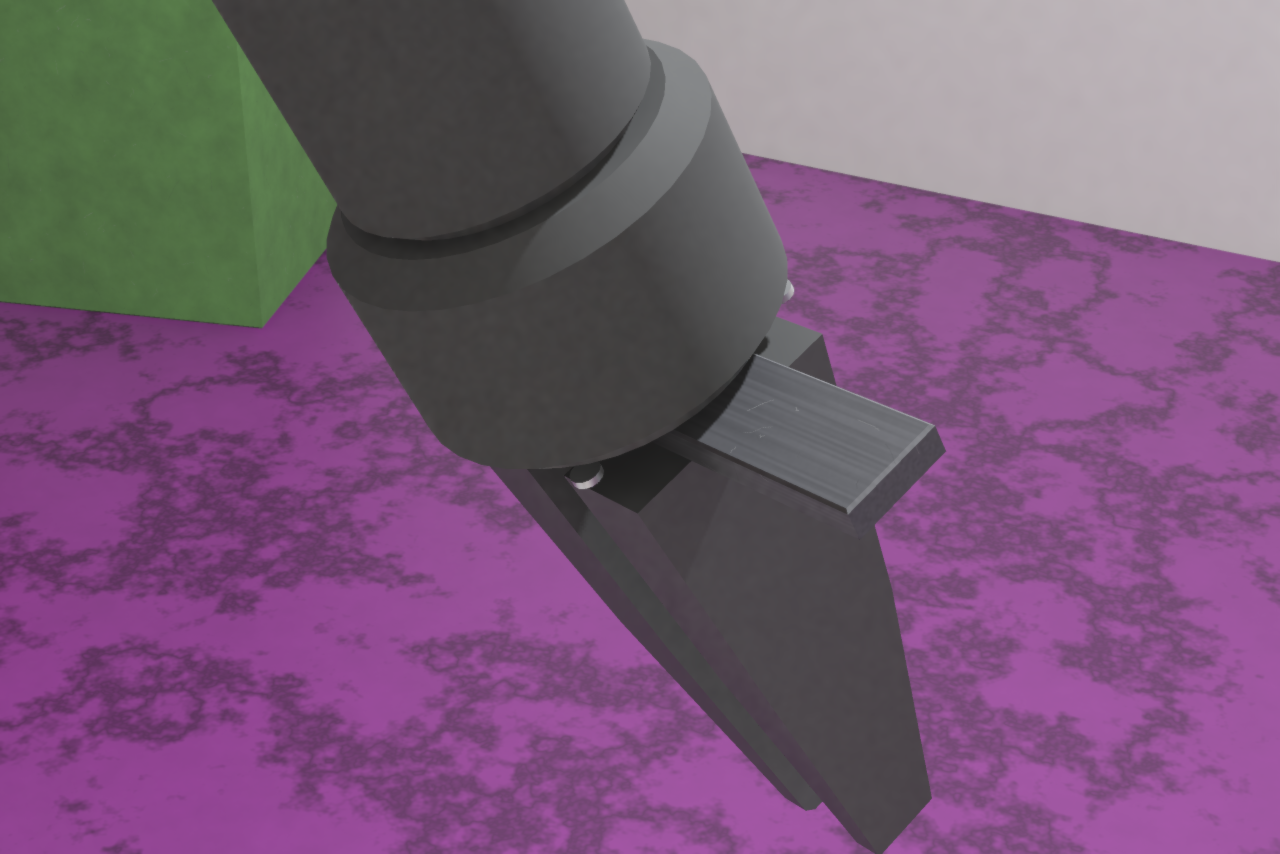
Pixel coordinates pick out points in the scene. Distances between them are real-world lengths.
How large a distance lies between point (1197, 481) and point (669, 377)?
2469 mm

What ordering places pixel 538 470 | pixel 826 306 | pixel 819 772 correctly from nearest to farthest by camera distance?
pixel 538 470 < pixel 819 772 < pixel 826 306

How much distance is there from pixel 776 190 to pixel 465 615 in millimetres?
1297

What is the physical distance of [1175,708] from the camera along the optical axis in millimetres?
2253

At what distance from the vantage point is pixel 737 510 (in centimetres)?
32.1

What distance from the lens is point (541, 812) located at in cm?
209.9

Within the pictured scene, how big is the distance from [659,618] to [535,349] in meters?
0.086

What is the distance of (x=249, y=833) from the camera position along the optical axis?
6.789 feet

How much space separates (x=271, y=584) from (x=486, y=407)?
7.205 ft

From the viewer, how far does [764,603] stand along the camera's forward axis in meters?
0.334

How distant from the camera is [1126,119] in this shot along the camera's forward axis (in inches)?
128.12

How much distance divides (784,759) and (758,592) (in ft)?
0.234

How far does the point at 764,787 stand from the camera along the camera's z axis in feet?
7.004

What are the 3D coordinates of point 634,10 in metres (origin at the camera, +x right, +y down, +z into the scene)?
(-0.009, -0.705, 3.588)

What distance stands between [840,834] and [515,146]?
1.860m

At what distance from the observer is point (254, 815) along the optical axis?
6.866ft

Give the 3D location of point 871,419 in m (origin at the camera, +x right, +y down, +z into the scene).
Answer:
(0.032, -0.001, 0.292)

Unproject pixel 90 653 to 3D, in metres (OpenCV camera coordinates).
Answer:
(-0.604, 0.249, 2.329)

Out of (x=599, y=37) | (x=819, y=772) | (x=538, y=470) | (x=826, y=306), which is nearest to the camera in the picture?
(x=599, y=37)

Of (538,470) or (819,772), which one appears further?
(819,772)

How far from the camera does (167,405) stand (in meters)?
2.821

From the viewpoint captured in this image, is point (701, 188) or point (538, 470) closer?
point (701, 188)

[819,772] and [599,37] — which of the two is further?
[819,772]
